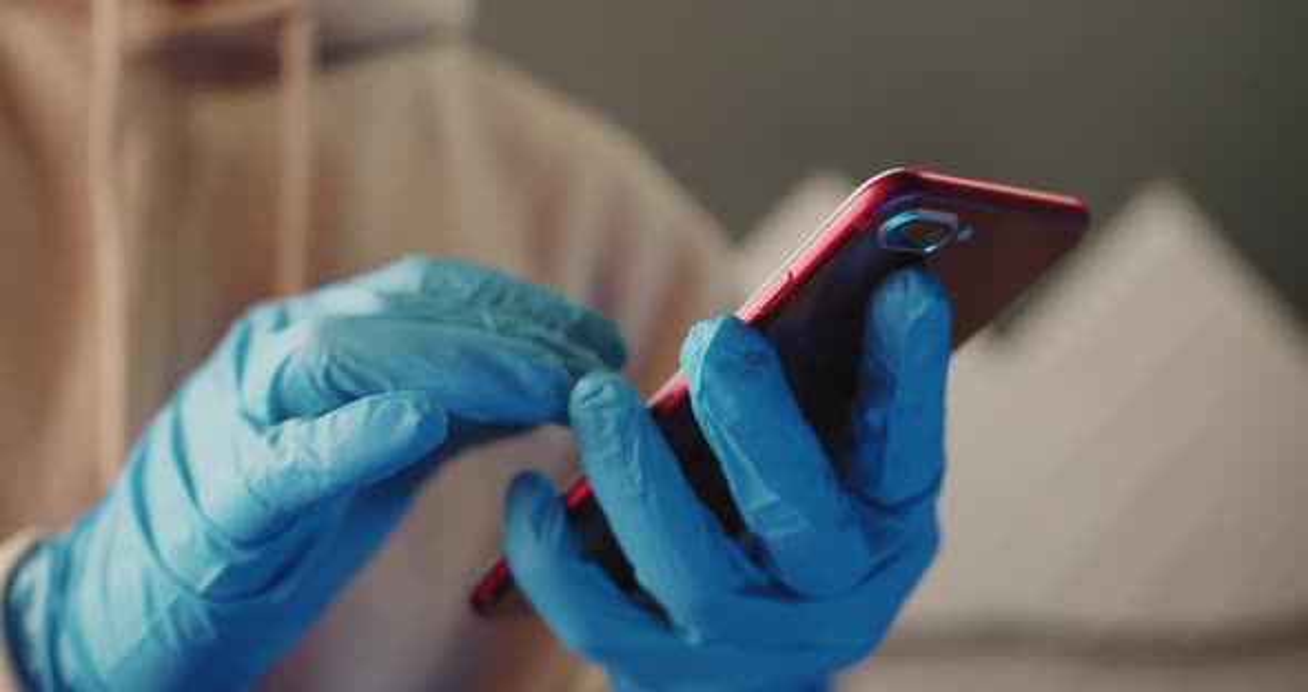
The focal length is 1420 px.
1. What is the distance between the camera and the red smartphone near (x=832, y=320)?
Estimated at 33.1 cm.
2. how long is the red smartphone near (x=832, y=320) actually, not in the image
Somewhere around 15.9 cm.
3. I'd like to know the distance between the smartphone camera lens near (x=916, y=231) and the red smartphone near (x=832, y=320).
About 3.7 cm apart.
